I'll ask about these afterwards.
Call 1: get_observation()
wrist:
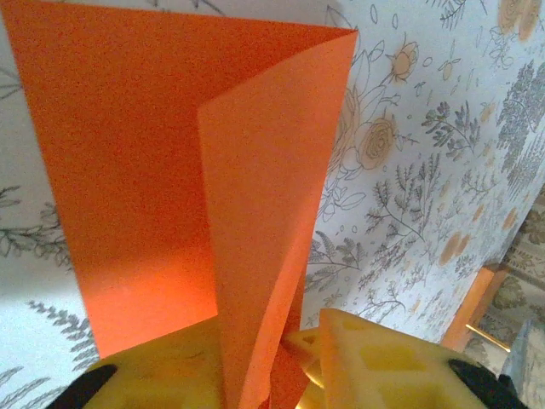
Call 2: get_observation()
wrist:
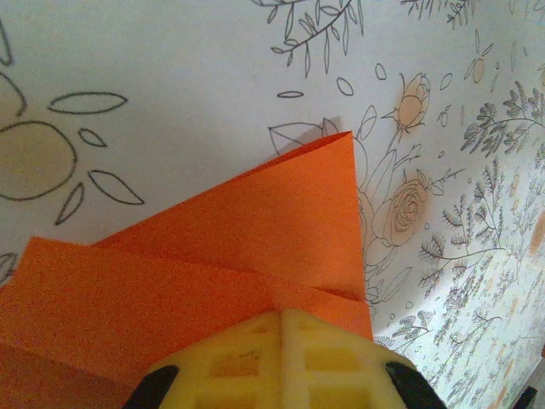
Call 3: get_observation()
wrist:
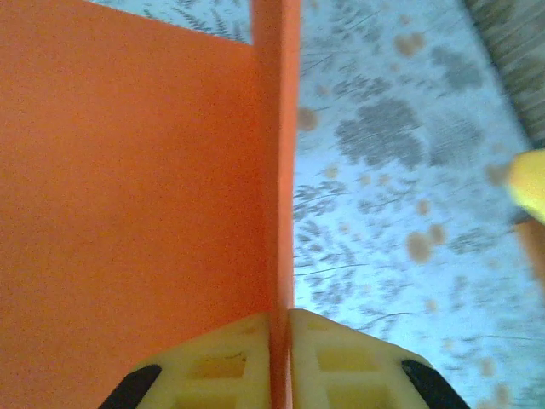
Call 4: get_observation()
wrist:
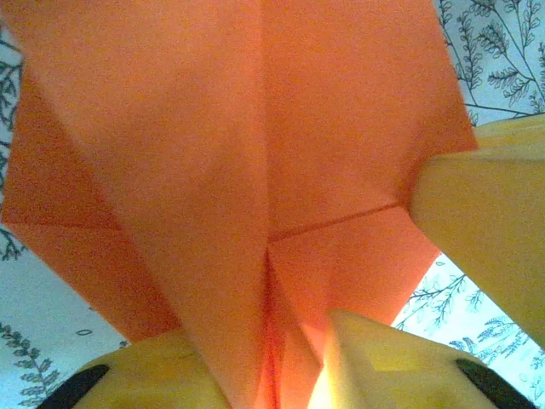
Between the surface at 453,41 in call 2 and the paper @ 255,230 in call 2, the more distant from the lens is the surface at 453,41 in call 2.
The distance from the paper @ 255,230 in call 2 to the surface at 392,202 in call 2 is 0.059 m.
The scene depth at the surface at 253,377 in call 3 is 0.060 m.
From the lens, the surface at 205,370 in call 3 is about 0.069 m away.
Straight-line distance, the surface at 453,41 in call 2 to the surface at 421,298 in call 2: 0.109 m.
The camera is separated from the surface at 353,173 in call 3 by 0.385 m.
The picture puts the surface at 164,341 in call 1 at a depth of 0.074 m.
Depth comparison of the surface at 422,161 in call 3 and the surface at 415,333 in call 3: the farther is the surface at 422,161 in call 3.
